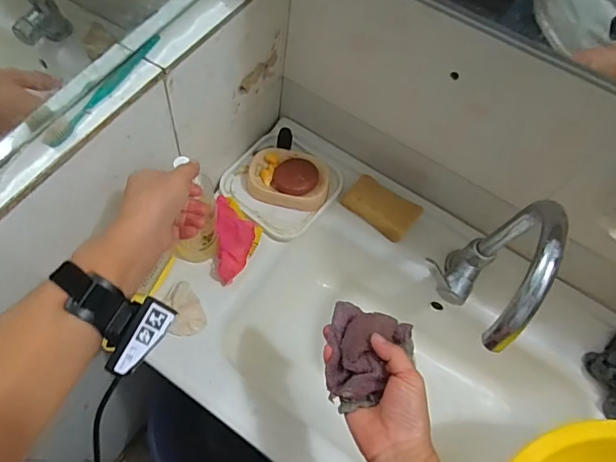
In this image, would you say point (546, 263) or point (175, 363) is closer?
point (546, 263)

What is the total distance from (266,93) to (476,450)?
678 millimetres

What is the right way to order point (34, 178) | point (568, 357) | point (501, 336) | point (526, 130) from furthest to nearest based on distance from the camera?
1. point (568, 357)
2. point (526, 130)
3. point (501, 336)
4. point (34, 178)

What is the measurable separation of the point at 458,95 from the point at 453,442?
568 millimetres

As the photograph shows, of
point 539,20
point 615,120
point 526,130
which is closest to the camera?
point 615,120

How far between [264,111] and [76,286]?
0.513 metres

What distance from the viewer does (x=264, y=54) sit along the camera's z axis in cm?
66.9

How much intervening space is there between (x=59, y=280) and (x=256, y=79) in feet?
1.454

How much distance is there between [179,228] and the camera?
1.632 feet

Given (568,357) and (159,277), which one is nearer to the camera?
(159,277)

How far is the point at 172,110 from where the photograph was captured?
53.3 centimetres

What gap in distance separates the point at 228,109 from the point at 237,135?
3.08 inches

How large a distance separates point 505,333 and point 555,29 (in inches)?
25.53

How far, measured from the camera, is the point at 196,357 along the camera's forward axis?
64.4 cm

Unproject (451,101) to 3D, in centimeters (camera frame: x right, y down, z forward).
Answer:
(20.1, -18.4, 66.9)

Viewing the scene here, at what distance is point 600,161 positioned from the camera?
0.562 metres

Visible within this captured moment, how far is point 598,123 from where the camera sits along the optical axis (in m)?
0.553

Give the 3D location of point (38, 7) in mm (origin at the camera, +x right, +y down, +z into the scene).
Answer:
(-499, -413, 819)

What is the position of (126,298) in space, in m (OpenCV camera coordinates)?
(-0.157, 0.057, 0.384)

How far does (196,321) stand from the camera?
65.4 cm

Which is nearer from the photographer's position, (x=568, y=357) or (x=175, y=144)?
(x=175, y=144)

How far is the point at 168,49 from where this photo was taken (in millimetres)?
490

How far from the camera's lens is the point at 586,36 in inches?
30.54
